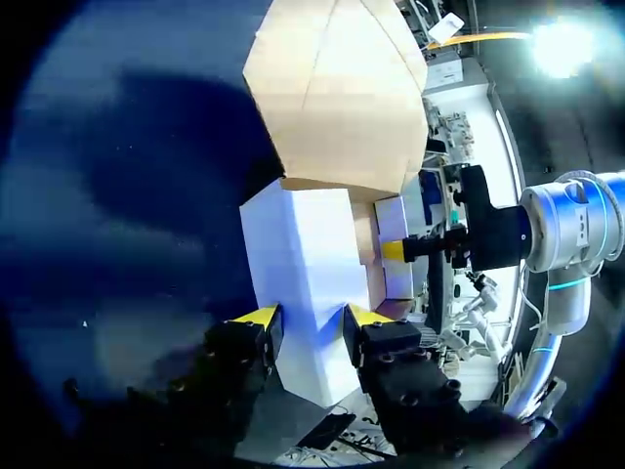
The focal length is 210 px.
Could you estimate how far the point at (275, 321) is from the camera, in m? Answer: 0.096
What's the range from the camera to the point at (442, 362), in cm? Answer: 137.7
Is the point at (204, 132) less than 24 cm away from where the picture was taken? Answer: yes
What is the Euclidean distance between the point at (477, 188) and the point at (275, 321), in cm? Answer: 21.9
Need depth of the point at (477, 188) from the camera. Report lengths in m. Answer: 0.162
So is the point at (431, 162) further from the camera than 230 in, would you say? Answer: no
